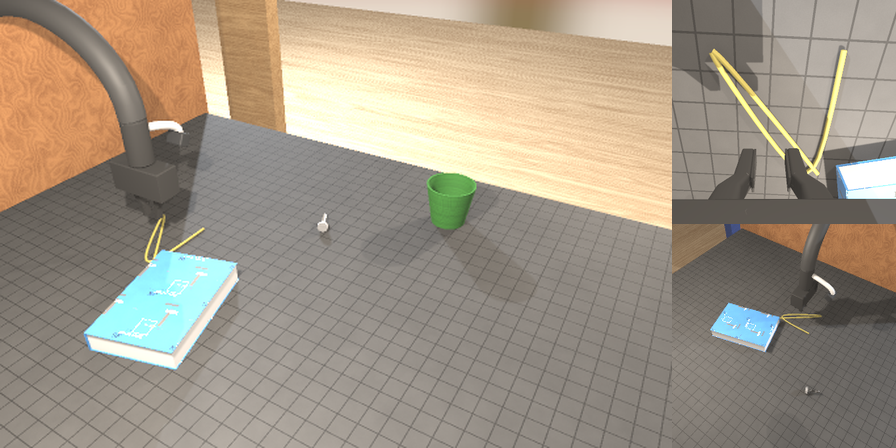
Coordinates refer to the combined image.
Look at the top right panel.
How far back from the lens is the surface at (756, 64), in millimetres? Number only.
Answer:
145
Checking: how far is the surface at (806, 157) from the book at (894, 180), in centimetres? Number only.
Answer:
7.8
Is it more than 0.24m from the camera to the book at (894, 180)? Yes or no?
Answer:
No.
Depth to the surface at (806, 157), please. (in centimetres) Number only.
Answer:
18.6
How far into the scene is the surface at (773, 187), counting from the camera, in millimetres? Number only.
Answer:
207
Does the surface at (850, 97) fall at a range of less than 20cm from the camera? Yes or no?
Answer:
Yes.
